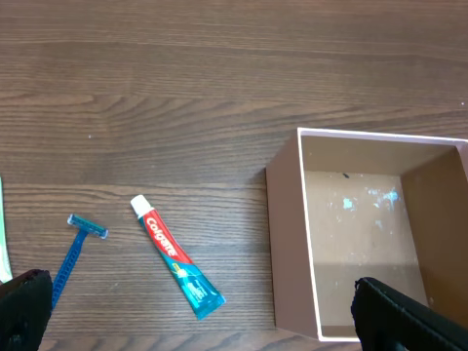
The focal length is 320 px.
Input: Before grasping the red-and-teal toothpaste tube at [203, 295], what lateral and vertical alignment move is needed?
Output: Right by 0.3cm, then down by 18.2cm.
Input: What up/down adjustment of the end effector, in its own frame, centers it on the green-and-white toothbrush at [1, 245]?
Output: Down by 13.5cm.
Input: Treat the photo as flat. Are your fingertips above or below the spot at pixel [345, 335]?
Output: Above.
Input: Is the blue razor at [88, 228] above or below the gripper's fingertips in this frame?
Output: Above.
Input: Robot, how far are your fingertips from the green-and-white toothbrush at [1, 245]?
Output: 31.1cm.
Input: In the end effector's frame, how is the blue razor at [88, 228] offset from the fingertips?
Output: Left by 11.7cm, then down by 12.1cm, then forward by 20.0cm.
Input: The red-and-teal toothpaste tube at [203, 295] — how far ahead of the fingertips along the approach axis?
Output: 16.7cm.
